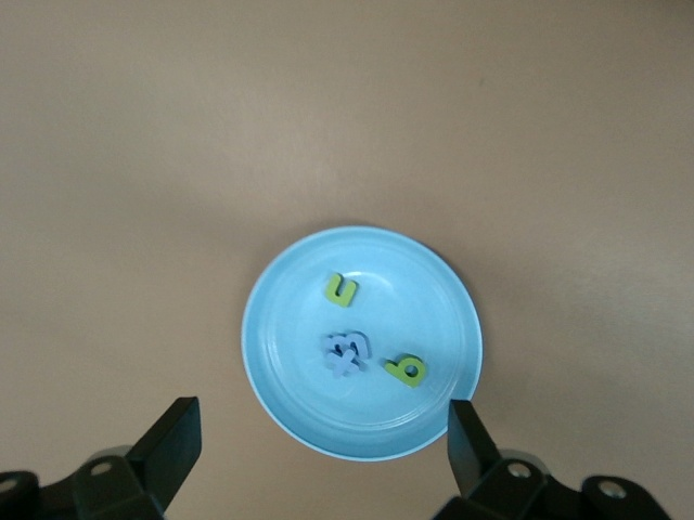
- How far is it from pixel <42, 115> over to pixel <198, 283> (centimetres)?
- about 21.3 centimeters
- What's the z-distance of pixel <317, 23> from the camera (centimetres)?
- about 34.4 centimeters
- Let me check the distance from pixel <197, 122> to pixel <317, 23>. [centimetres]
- about 13.2 centimeters
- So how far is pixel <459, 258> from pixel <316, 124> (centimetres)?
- about 16.5 centimeters
